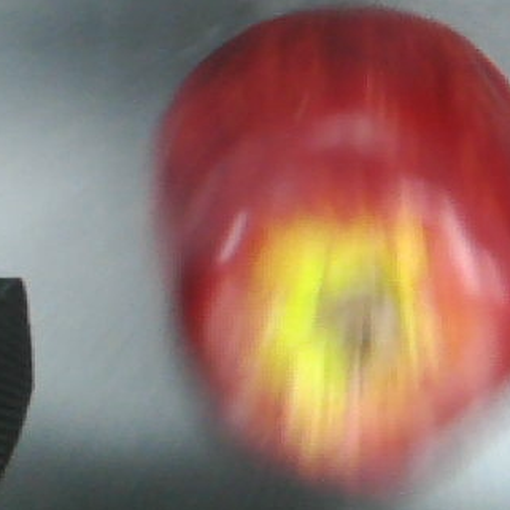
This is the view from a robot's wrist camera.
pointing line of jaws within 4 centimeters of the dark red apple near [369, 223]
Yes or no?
yes
